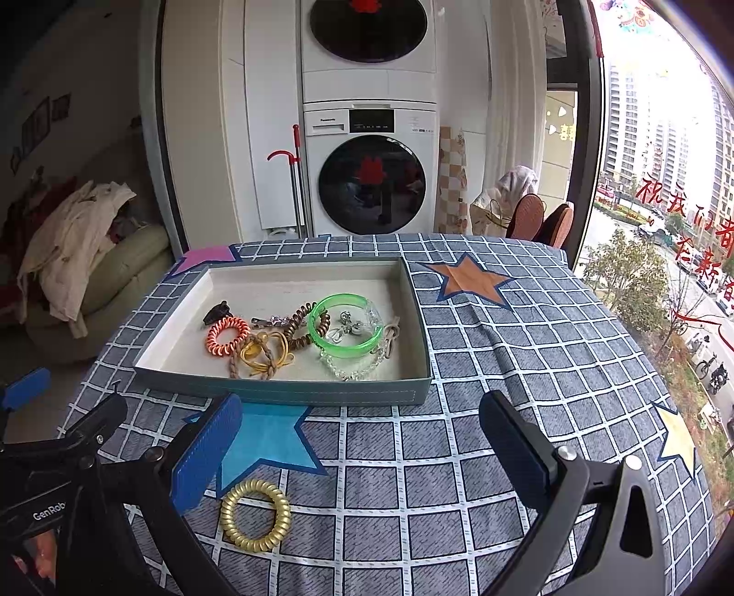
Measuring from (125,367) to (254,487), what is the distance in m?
0.245

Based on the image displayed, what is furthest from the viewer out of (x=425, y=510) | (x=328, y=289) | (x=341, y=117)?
(x=341, y=117)

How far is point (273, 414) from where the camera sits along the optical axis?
8.76 inches

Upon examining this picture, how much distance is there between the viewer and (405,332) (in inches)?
11.75

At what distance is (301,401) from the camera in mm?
225

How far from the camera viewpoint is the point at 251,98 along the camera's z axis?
3.024 feet

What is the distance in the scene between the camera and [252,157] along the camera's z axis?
1.100m

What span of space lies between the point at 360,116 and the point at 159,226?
0.988 meters

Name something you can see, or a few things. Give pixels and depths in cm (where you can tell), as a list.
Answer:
- tabletop (527, 348): 27.4 cm
- tray (285, 393): 21.8 cm
- gold hair tie (255, 514)

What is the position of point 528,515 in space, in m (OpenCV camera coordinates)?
(0.121, 0.144, 0.135)

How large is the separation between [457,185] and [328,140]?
663 mm

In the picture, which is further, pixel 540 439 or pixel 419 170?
pixel 419 170

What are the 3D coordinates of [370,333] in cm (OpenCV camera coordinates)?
(1.2, 2.2, 29.9)

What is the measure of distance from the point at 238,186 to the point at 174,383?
0.991 meters

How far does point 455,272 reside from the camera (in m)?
0.407

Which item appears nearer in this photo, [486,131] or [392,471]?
[392,471]

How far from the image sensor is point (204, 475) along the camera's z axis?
0.214ft

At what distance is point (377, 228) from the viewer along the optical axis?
131.9cm
